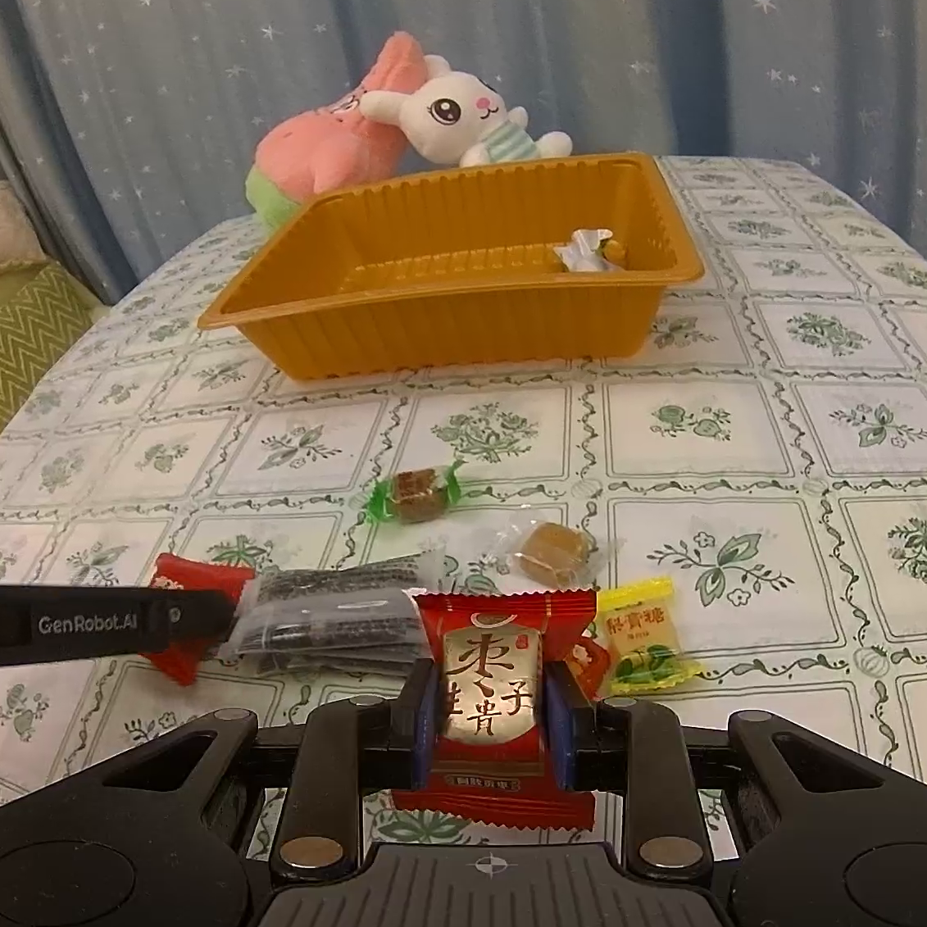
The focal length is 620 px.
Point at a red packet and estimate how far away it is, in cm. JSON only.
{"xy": [489, 643], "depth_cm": 13.9}
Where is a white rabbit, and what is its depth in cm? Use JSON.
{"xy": [457, 122], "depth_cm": 46.9}
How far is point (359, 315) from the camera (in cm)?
30.3
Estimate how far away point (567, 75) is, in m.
0.641
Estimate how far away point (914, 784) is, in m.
0.060
